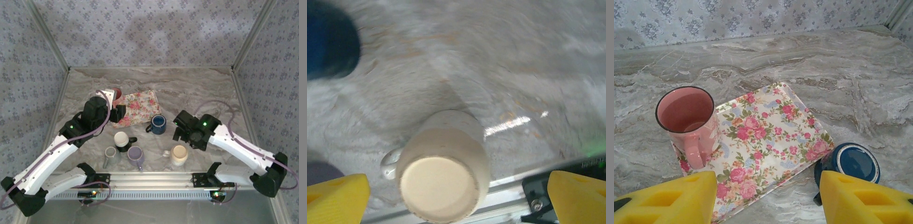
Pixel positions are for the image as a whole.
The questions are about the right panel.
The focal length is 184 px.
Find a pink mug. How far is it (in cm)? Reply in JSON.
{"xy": [689, 121], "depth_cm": 35.8}
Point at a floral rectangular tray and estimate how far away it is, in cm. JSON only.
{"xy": [768, 135], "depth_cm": 39.9}
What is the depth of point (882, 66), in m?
0.581
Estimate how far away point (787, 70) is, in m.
0.522
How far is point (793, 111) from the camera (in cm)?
44.2
